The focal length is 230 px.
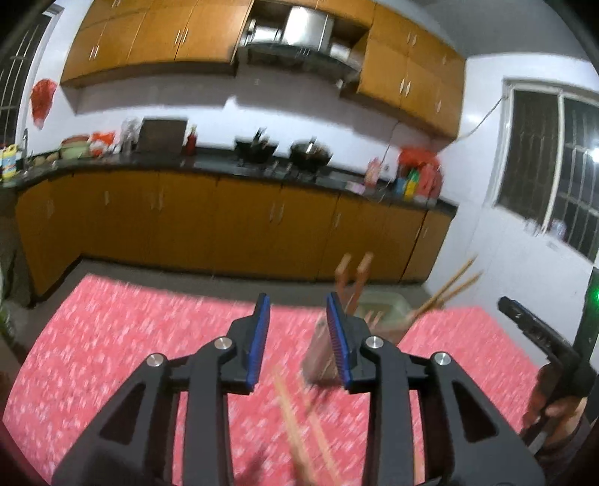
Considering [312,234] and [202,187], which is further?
[312,234]

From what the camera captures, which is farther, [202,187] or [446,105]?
[446,105]

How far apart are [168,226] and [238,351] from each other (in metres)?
1.44

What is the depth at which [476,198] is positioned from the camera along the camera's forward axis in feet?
4.79

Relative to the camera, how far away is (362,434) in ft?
0.77

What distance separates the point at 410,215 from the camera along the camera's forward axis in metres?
1.60

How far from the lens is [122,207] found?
113.7cm

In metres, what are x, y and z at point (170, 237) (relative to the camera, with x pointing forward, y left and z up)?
(1.306, 0.815, 0.041)

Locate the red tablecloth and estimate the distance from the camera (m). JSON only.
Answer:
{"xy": [131, 337], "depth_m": 0.292}

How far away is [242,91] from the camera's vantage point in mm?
1483

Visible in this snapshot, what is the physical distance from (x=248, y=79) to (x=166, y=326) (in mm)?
1826

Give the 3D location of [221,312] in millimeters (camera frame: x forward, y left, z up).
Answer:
(417, 151, -134)

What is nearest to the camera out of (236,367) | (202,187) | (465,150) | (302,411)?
(236,367)

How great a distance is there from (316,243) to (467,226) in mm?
1311

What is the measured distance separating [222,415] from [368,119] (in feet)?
7.12

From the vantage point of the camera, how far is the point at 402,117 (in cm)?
166.6

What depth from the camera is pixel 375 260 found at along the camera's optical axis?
67.31 inches

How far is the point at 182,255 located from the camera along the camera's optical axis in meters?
1.38
